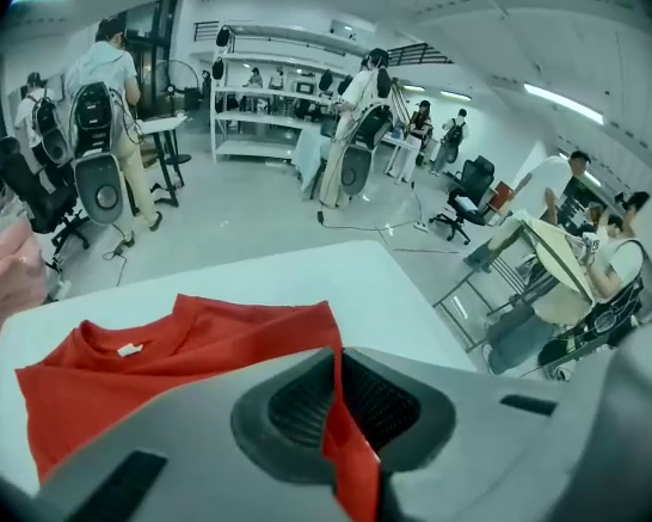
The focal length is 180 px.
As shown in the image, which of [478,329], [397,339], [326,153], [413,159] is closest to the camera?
[397,339]

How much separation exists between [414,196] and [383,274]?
3.18m

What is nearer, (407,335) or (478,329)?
(407,335)

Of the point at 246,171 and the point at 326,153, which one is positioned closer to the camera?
the point at 326,153

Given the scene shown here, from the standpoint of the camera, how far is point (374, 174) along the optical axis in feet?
10.10

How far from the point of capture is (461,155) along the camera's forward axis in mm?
3767

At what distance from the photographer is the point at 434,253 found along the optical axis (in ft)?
6.01

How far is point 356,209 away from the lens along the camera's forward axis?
2052 millimetres

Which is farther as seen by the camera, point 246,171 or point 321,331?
point 246,171

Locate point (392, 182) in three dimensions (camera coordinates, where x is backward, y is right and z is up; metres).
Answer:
(-3.057, 1.221, 1.470)

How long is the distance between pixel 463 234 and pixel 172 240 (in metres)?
3.37

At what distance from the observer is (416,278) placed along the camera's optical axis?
1503 millimetres

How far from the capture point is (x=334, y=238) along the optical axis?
161.3cm

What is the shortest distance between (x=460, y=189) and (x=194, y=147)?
14.102 ft

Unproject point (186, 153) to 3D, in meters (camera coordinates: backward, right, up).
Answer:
(-2.268, -2.280, 1.736)

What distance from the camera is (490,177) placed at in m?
1.81

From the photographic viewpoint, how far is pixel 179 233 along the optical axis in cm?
124.2

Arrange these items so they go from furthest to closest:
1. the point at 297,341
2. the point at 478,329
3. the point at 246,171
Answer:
the point at 246,171
the point at 478,329
the point at 297,341

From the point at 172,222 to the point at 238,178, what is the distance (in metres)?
1.00

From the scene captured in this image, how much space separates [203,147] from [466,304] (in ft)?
14.24

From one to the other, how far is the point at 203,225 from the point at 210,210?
0.717 feet

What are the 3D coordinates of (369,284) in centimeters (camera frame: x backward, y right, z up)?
(-28.5, 7.1, -3.9)

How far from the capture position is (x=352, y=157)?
150.3cm
